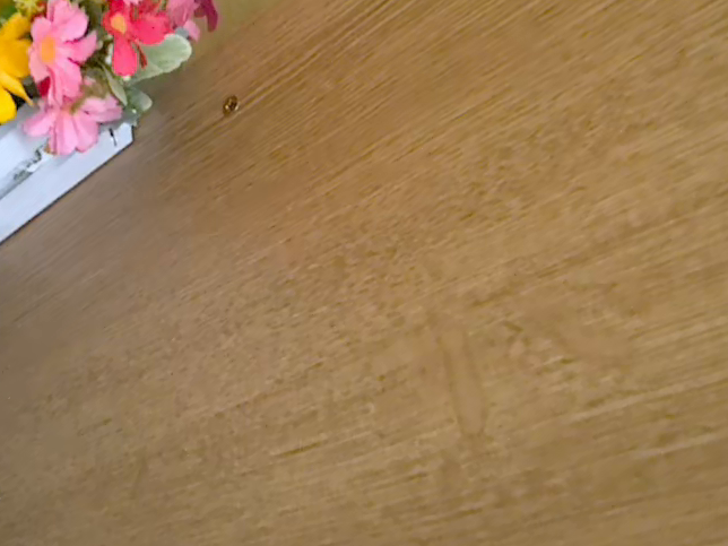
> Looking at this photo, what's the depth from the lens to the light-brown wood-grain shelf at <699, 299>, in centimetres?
About 18.0 centimetres
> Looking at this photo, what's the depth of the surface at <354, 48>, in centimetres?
About 26.0 centimetres
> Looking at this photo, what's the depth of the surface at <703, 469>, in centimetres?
About 17.0 centimetres
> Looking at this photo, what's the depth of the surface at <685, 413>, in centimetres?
About 17.5 centimetres
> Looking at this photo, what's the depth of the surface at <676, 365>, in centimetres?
About 17.9 centimetres
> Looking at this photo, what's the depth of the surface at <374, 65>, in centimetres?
About 25.2 centimetres
